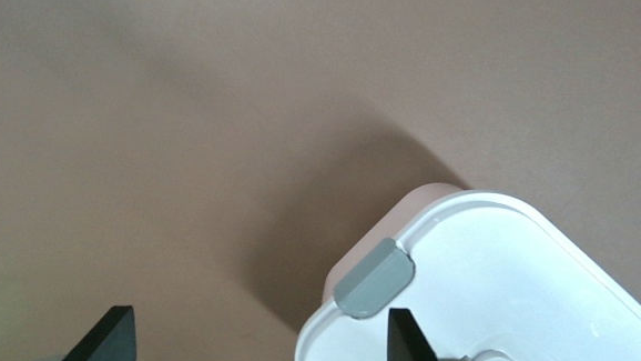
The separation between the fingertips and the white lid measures 245 millimeters.
